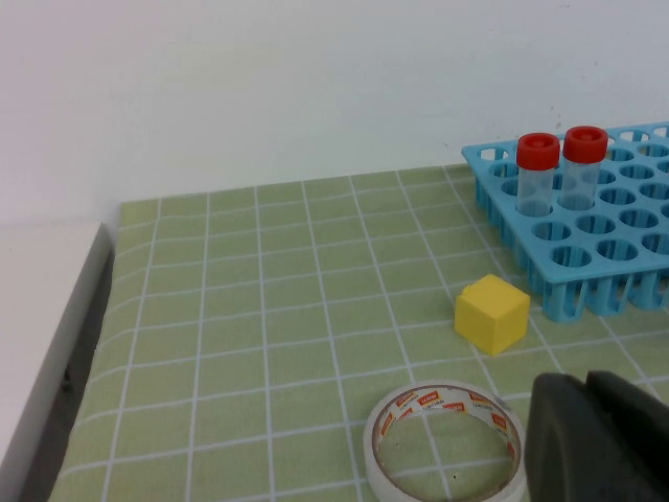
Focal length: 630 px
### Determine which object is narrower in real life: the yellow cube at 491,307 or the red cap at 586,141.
the red cap

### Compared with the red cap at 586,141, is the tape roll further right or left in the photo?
left

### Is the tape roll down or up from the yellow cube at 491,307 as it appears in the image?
down

